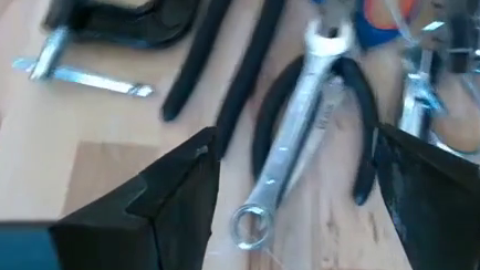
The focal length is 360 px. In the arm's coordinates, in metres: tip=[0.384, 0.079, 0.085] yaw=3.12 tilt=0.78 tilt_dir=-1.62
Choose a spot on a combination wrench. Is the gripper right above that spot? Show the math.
Combination wrench: pixel (293, 151)
Going straight down, the gripper lands at: (275, 184)
Error right in the image ≈ 0.010 m
Error up in the image ≈ 0.017 m
Image right, in the arm's axes = (cos(yaw), sin(yaw)) = (cos(3.12), sin(3.12)) = (-1.000, 0.022)
Image up, in the arm's axes = (-sin(yaw), cos(yaw)) = (-0.022, -1.000)
Move = error right × image right + error up × image up = 0.010 × (-1.000, 0.022) + 0.017 × (-0.022, -1.000) = (-0.010, -0.017) m
New position = tip + move = (0.384, 0.079) + (-0.010, -0.017) = (0.374, 0.062) m
Length of the move = √((-0.010)² + (-0.017)²) = 0.01972 m
Lined up (within 0.02 m)? 0.01972 < 0.02, so yes
